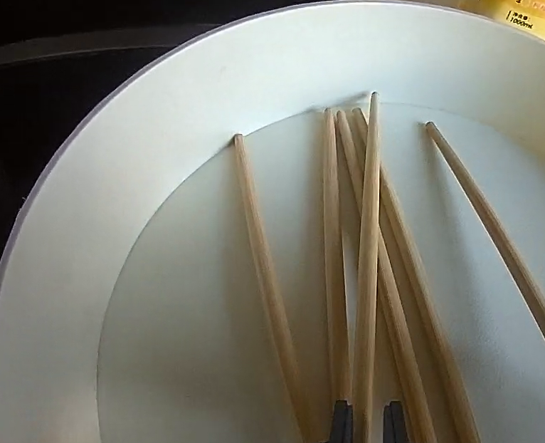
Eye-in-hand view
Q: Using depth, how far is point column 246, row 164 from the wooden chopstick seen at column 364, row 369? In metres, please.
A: 0.102 m
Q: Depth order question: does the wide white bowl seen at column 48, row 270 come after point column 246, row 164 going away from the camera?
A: No
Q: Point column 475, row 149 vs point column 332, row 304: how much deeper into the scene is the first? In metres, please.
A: 0.044 m
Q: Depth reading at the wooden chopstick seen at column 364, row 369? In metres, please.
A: 0.137 m
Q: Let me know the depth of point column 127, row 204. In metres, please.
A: 0.166 m
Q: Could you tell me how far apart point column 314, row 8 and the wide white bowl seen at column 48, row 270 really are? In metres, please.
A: 0.141 m
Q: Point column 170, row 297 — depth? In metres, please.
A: 0.163 m
